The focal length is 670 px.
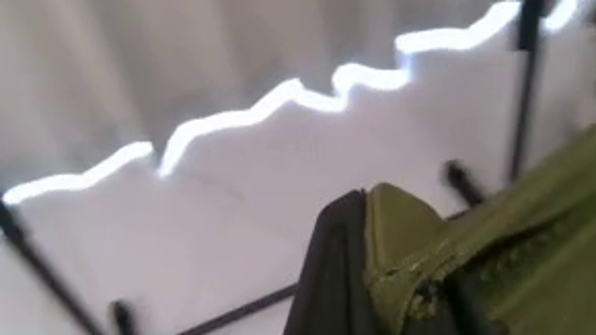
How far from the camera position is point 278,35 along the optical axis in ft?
5.005

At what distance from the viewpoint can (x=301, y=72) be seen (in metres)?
1.587

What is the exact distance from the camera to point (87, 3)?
1308 millimetres

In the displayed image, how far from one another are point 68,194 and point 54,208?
1.83 inches

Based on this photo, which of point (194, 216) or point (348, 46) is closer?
point (194, 216)

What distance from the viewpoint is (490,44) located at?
1672mm

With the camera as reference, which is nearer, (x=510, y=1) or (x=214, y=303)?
(x=214, y=303)

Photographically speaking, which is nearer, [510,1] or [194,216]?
[194,216]

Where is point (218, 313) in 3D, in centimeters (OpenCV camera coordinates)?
(-14.8, 27.9, 124.8)

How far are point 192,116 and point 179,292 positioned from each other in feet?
1.529

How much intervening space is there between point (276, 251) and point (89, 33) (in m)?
0.569

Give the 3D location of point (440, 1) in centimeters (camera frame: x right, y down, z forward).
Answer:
(34.6, -39.5, 162.7)

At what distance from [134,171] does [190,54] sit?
295mm

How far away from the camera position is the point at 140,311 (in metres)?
1.277

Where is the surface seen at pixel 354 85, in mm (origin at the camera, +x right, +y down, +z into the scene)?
(140, -195, 1631)

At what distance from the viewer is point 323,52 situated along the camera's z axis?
153.8 cm

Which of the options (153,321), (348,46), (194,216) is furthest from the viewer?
(348,46)

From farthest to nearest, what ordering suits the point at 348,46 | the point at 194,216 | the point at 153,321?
the point at 348,46
the point at 194,216
the point at 153,321

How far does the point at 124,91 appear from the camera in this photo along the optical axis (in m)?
1.434

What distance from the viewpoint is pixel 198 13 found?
1420 millimetres

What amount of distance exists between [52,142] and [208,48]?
0.403m

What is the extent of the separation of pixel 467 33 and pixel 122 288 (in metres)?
1.038

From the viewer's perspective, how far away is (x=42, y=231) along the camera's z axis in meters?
1.450
